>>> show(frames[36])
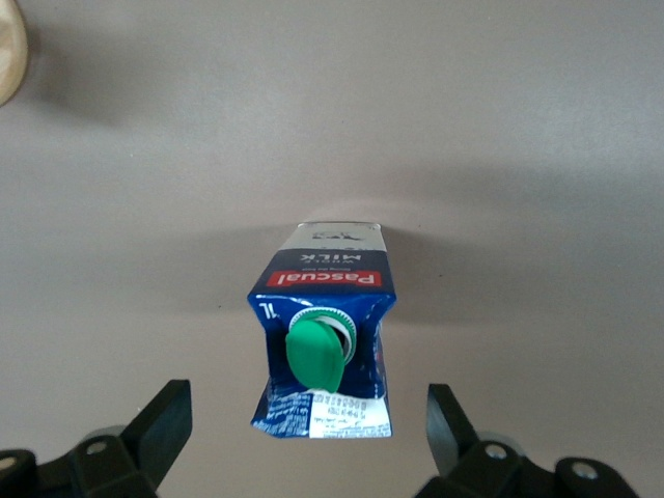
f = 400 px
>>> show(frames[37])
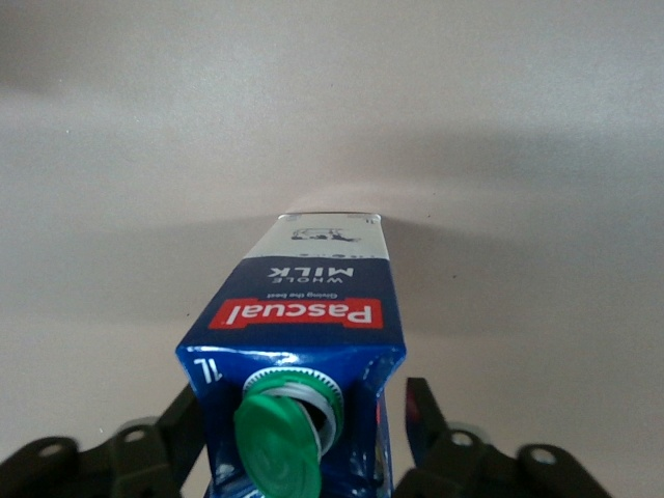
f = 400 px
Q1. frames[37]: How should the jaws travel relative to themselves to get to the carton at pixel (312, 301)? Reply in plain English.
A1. 0.002 meters right, 0.046 meters up and 0.014 meters back from the fingertips.

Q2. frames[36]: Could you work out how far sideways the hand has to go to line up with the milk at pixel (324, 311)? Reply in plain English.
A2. 0.005 meters right, more or less.

